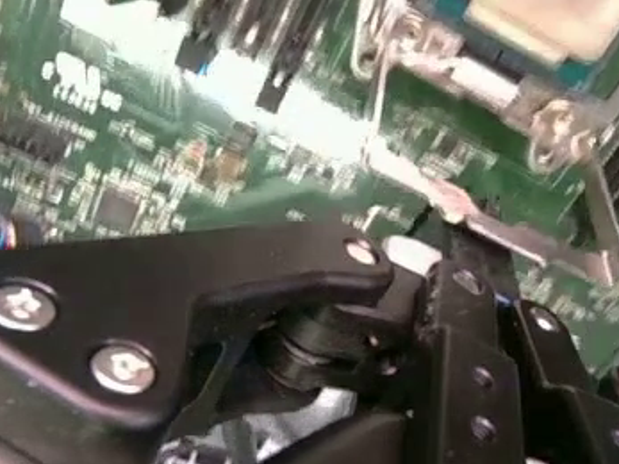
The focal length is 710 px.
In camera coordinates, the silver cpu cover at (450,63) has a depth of 17.9cm.
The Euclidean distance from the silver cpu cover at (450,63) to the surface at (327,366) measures 10.0cm.
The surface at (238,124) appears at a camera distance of 19.9cm.
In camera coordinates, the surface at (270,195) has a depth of 20.9cm.
